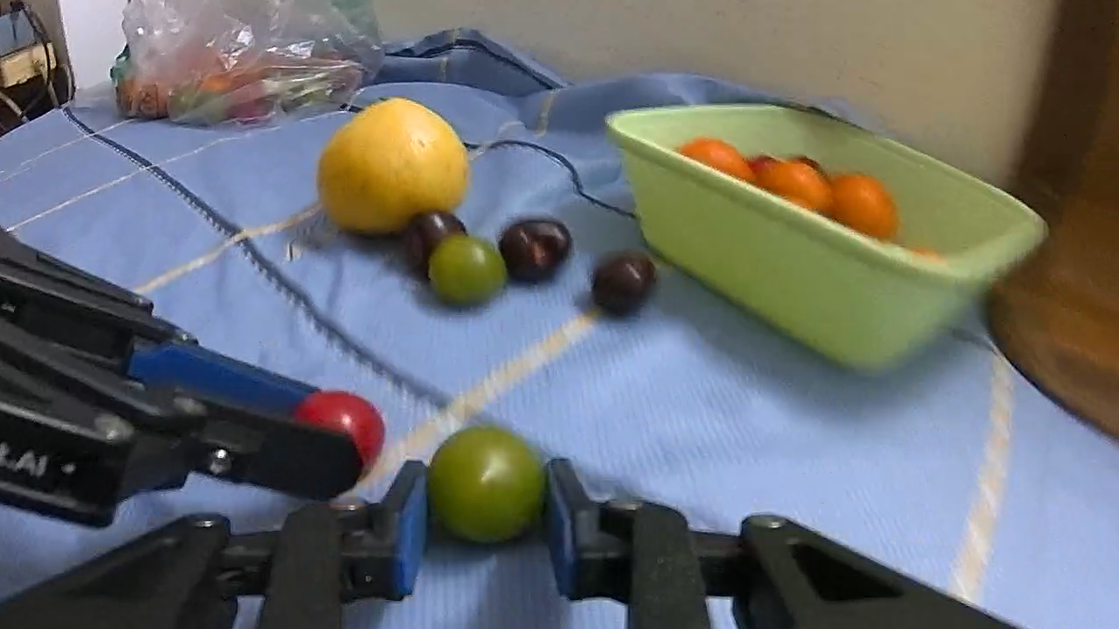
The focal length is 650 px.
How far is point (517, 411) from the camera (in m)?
0.191
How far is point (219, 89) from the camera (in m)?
0.418
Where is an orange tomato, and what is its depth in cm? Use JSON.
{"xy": [865, 208], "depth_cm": 25.8}
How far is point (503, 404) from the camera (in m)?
0.193
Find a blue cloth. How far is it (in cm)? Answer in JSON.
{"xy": [944, 469], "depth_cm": 16.5}
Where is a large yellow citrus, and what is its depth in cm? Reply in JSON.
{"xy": [393, 164], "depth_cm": 24.4}
